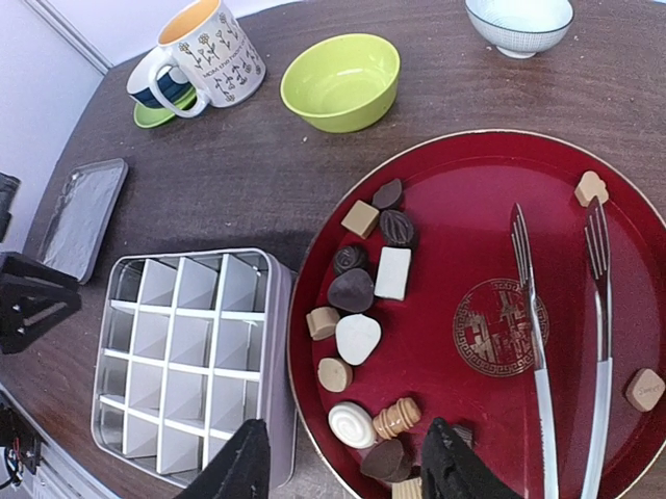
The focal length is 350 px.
- Find the depth of pixel column 290, row 236.
- Approximately 30.7cm.
- What is the distance between the camera and pixel column 458, row 332?
- Approximately 23.3cm.
- Estimate depth: pixel column 428, row 72.
- Approximately 32.9cm.
- What's the depth of pixel column 236, row 25 in this frame?
- Approximately 33.2cm.
